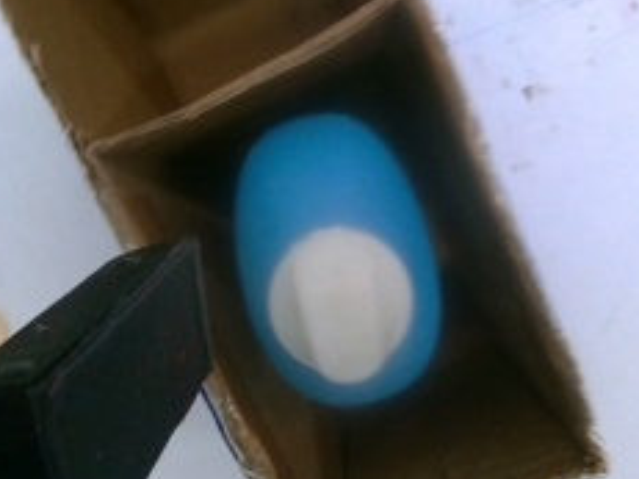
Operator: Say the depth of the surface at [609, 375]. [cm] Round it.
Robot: 33
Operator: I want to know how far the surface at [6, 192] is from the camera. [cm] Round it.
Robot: 34
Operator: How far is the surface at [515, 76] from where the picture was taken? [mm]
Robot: 314
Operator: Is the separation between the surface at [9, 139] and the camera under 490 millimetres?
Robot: yes
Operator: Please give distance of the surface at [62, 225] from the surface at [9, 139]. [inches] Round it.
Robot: 2
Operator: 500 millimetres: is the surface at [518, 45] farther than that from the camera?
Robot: no
